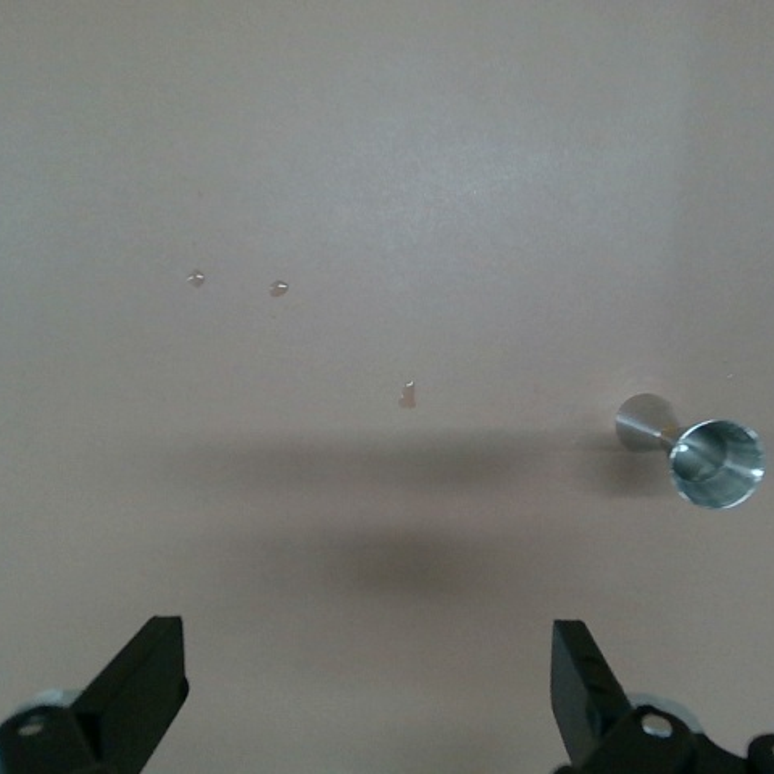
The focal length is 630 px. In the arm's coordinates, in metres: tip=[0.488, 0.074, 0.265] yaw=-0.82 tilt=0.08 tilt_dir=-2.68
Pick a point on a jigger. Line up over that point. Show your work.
Jigger: at (729, 442)
Going straight down, the gripper lands at: (404, 419)
Gap right in the image ≈ 0.184 m
Gap up in the image ≈ 0.002 m
Image right, in the arm's axes = (cos(yaw), sin(yaw)) = (cos(-0.82), sin(-0.82)) = (0.682, -0.731)
Image up, in the arm's axes = (-sin(yaw), cos(yaw)) = (0.731, 0.682)
Move = gap right · image right + gap up · image up = 0.184 · (0.682, -0.731) + 0.002 · (0.731, 0.682) = (0.127, -0.133) m
New position = tip + move = (0.488, 0.074) + (0.127, -0.133) = (0.615, -0.059) m
Distance to move = √(0.127² + (-0.133)²) = 0.184 m
Already lined up (within 0.02 m)? 0.184 ≥ 0.02, so no
